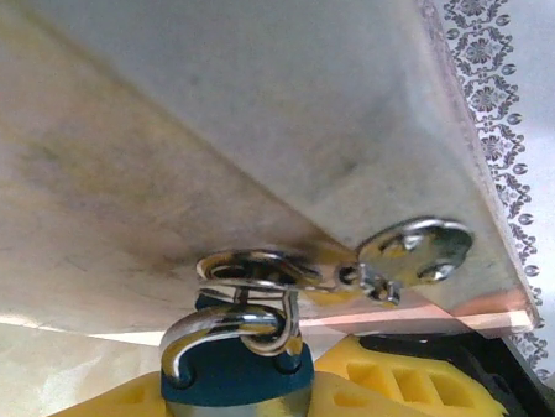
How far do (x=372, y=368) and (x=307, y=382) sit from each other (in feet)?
0.169

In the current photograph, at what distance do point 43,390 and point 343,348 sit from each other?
0.083 m

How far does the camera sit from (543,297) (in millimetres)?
577

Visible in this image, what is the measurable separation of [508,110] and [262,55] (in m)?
0.635

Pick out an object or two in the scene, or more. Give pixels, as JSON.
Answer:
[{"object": "round metal plate", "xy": [417, 251]}]

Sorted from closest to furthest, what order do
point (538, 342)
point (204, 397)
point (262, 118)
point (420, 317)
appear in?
point (262, 118) < point (204, 397) < point (420, 317) < point (538, 342)

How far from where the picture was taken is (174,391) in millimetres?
78

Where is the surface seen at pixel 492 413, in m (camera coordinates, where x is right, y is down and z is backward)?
(0.054, 0.052, -0.125)

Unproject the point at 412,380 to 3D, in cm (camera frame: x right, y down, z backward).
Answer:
(3.5, 4.5, -12.7)

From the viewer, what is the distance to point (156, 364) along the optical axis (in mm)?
168

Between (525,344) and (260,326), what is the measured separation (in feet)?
1.987

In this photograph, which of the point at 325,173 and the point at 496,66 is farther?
the point at 496,66

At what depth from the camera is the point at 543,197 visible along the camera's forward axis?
0.581m

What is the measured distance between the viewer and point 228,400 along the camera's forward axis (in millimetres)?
74

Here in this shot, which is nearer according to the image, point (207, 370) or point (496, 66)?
point (207, 370)

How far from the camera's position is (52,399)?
0.131 metres

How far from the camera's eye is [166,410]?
7.5 cm

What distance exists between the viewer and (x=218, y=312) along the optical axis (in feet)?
0.230
